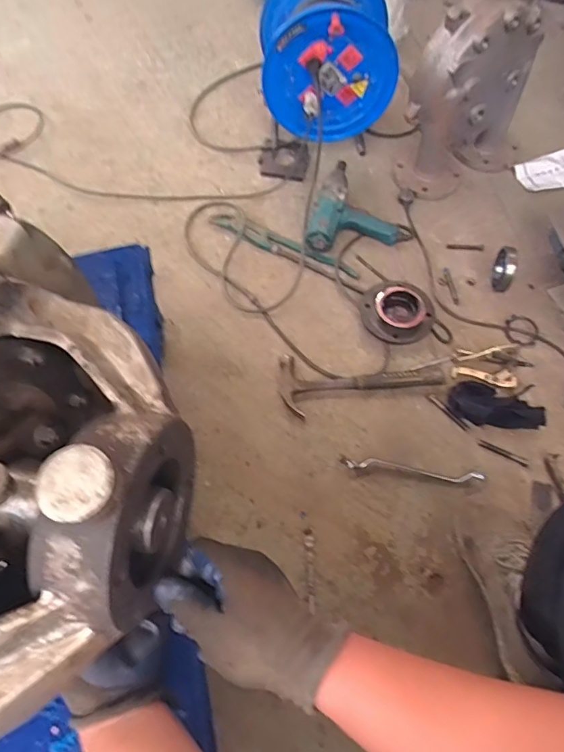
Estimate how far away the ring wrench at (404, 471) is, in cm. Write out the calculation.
Edges: (340, 462), (485, 481)
Physical size across the line of sight: about 26.3 cm
Size in the image = sqrt((485 - 340)^2 + (481 - 462)^2) = 146 px
Focal length: about 470 px
Depth = focal length * physical size / size in the image = 470 * 26.3 / 146 = 84.7 cm
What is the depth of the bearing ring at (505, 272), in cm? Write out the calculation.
Edges: (511, 246), (497, 292)
Physical size across the line of sight: about 10.4 cm
Size in the image = sqrt((511 - 497)^2 + (292 - 246)^2) = 48 px
Depth = focal length * physical size / size in the image = 470 * 10.4 / 48 = 101.8 cm
